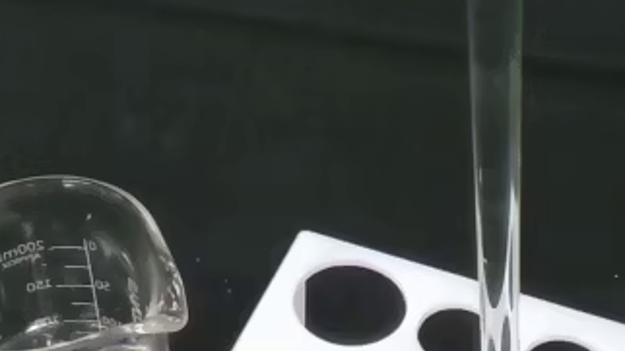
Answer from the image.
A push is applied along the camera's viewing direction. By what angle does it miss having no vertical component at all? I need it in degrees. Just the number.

43

